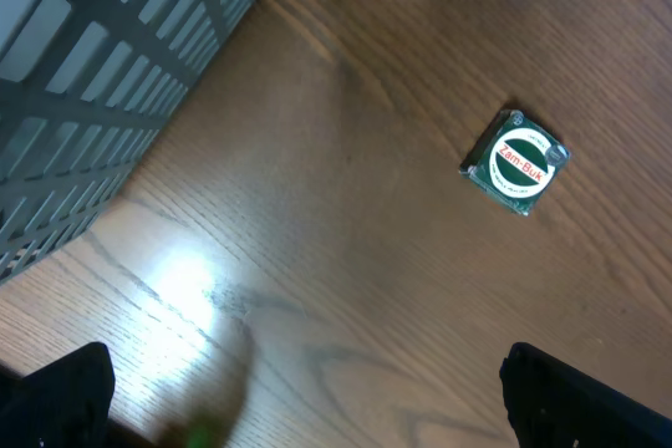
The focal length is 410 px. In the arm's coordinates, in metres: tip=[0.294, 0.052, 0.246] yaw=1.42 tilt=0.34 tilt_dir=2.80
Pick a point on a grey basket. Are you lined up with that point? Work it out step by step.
Grey basket: pixel (36, 113)
Spot straight below the gripper: (282, 227)
Offset right in the picture ≈ -0.086 m
Offset up in the picture ≈ 0.064 m
Picture right, in the arm's axes = (cos(yaw), sin(yaw)) = (cos(1.42), sin(1.42)) = (0.150, 0.989)
Picture up, in the arm's axes = (-sin(yaw), cos(yaw)) = (-0.989, 0.150)
Move = offset right × picture right + offset up × picture up = -0.086 × (0.150, 0.989) + 0.064 × (-0.989, 0.150) = (-0.076, -0.075) m
New position = tip + move = (0.294, 0.052) + (-0.076, -0.075) = (0.218, -0.023) m
Distance to move = √((-0.076)² + (-0.075)²) = 0.107 m
Lined up (within 0.02 m)? 0.107 ≥ 0.02, so no
